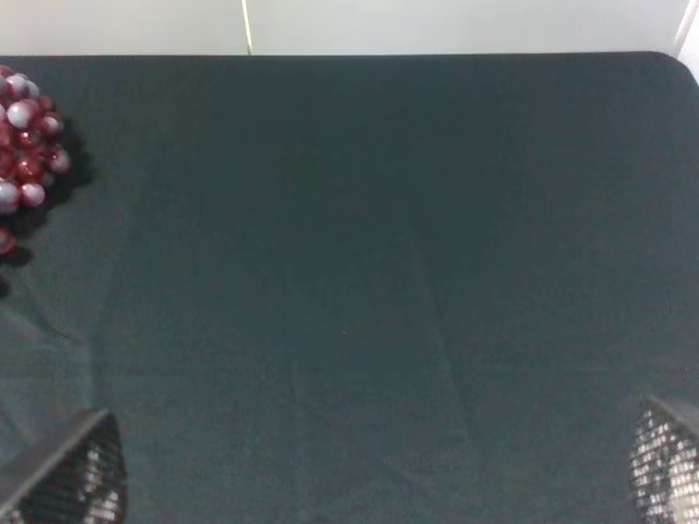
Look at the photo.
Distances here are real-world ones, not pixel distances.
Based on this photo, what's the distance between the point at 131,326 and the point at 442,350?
7.9 inches
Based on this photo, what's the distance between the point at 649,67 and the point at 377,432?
18.2 inches
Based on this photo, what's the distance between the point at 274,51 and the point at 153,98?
5.0 inches
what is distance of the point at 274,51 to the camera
25.1 inches
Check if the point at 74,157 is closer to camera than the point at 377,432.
No
